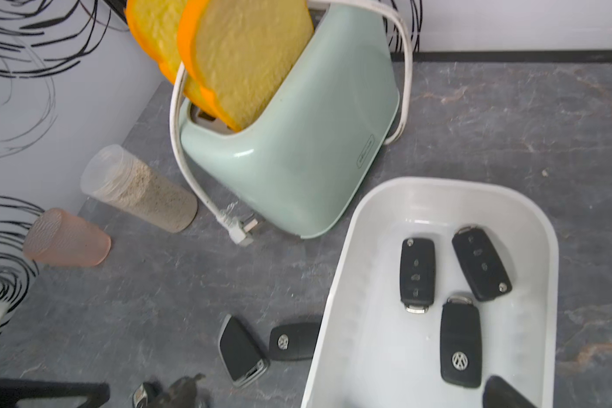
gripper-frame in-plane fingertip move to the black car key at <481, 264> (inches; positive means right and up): 5.1, -2.7
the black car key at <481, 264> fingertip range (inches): 8.6
